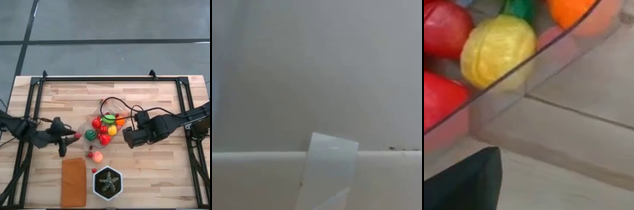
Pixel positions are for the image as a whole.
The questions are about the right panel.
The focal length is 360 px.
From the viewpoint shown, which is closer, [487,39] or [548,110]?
[487,39]

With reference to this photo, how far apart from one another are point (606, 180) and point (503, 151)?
8.4 centimetres

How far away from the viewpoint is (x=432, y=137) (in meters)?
0.313

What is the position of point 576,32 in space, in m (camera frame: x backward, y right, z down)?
(-0.276, 0.037, -0.055)

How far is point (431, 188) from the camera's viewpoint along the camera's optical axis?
3.21 inches

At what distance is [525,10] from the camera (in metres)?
0.274

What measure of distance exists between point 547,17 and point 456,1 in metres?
0.081

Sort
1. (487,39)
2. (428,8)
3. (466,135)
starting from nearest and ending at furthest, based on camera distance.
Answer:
(487,39) < (428,8) < (466,135)

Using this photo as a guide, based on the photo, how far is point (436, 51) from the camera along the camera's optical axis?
0.917ft

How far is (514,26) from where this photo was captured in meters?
0.259

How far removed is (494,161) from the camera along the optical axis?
101 mm

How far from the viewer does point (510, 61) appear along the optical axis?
255 mm

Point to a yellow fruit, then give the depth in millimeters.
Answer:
(498,51), 255 millimeters

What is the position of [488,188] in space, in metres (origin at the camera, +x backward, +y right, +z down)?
(-0.098, -0.010, 0.022)

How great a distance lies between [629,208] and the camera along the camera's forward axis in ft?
0.862

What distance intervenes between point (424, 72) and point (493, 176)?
18.7cm

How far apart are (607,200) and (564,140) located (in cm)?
5.6

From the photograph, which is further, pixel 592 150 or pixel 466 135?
pixel 466 135
